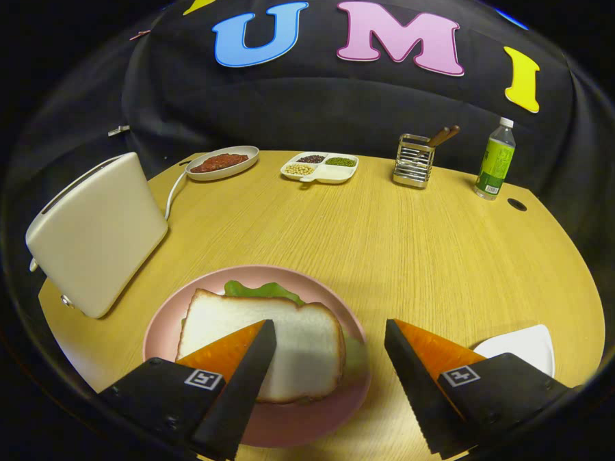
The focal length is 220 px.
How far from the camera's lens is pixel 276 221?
1.100 feet

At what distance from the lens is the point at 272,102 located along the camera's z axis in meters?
0.559

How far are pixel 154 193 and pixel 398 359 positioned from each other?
618 mm

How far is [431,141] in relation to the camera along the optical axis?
0.341 meters

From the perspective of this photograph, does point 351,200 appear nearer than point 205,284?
No

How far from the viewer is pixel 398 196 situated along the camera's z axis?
37.9cm

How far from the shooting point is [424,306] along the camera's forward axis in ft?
0.640

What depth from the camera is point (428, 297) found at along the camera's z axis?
0.203 metres

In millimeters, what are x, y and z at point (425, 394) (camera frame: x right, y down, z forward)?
(47, 80, 59)

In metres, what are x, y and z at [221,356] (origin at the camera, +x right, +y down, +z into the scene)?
(-0.048, 0.075, 0.095)

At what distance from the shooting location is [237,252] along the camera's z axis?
11.19 inches

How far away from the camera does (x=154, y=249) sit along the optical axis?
295 millimetres

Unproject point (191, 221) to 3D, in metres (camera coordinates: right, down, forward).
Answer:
(-0.202, -0.019, 0.352)

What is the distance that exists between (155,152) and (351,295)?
104.6 centimetres

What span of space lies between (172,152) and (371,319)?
989mm

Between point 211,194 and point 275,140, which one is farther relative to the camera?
point 275,140

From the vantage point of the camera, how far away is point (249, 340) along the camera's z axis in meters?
0.116

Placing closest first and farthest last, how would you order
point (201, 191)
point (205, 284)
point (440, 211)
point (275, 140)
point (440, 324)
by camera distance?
point (440, 324) → point (205, 284) → point (440, 211) → point (201, 191) → point (275, 140)

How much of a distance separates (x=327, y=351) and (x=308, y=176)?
372 mm

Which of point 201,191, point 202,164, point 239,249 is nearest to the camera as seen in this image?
point 239,249

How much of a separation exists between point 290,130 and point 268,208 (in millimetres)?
389

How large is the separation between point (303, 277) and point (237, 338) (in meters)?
0.102

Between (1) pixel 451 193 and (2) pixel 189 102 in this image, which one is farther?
(2) pixel 189 102
